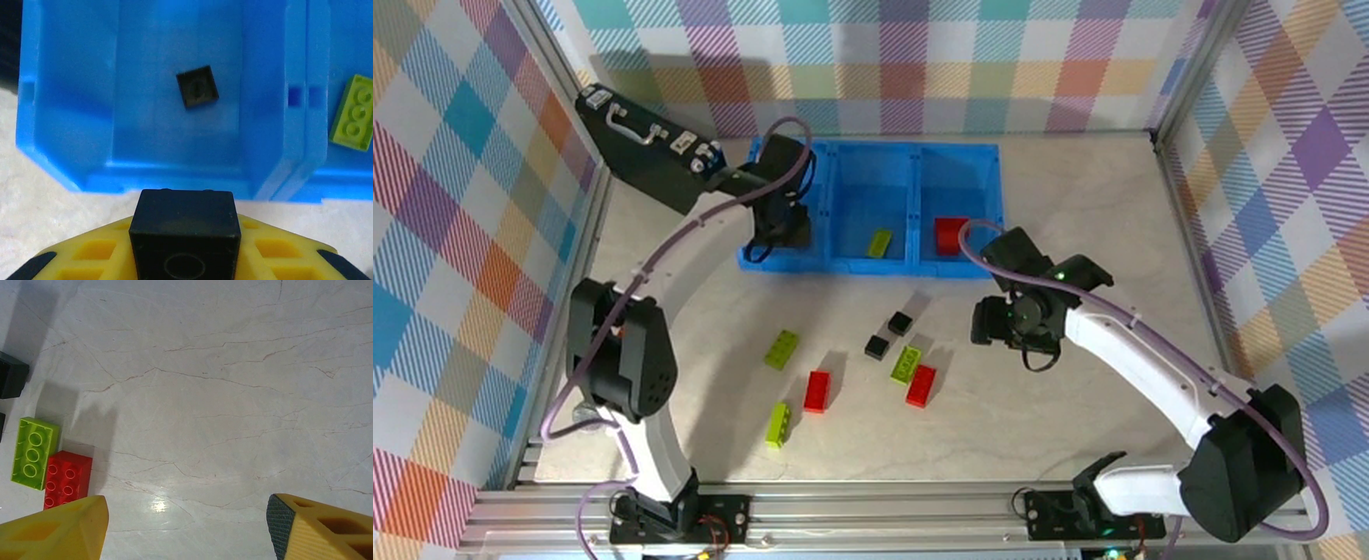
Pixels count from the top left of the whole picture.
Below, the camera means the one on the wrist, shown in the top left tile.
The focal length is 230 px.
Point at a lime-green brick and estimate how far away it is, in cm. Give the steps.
Position in the image: (353, 112)
Endpoints: (347, 147), (368, 77)
Span in pixels = √((368 - 347)² + (147 - 77)²) = 73 px
True span ≈ 6.6 cm
Depth = focal length × true span / span in pixels = 230 × 6.6 / 73 = 20.8 cm
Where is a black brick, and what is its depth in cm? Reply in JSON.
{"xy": [185, 239], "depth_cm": 6.4}
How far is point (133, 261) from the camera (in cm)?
7.1
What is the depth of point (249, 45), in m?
0.199
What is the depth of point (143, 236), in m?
0.065
